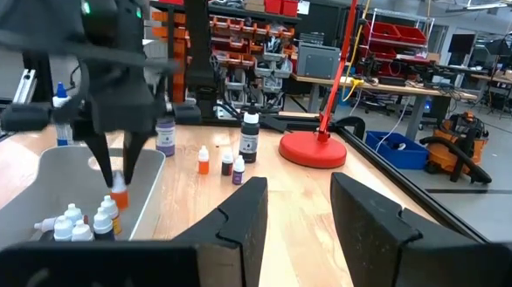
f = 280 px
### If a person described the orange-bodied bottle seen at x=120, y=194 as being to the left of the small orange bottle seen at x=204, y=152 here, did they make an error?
No

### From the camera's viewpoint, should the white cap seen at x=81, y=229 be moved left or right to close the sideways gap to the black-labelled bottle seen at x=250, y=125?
Right

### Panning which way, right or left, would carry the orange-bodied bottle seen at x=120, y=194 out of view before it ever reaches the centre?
Right

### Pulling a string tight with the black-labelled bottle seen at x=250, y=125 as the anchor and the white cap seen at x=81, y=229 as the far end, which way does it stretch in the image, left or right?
Left

